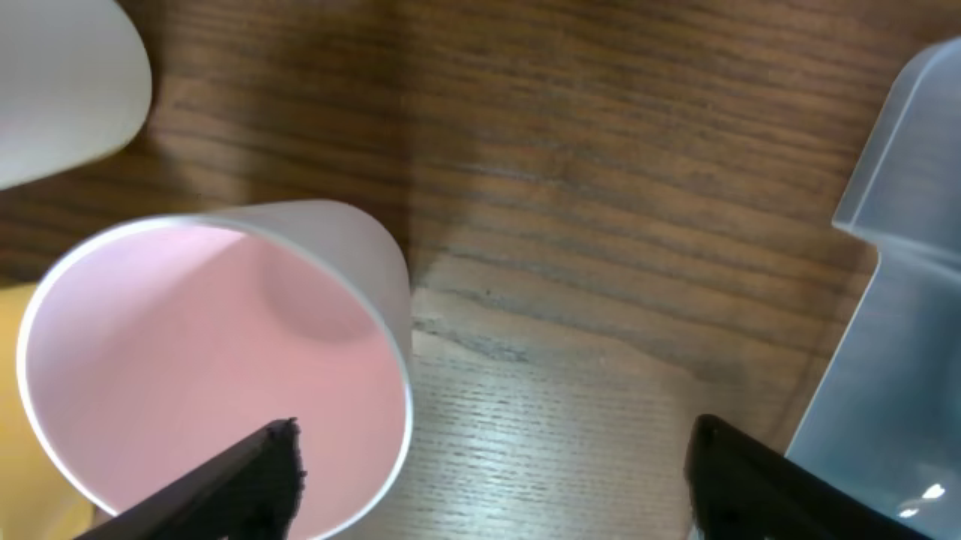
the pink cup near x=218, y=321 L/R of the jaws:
Left.
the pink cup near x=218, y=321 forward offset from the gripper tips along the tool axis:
0.059 m.
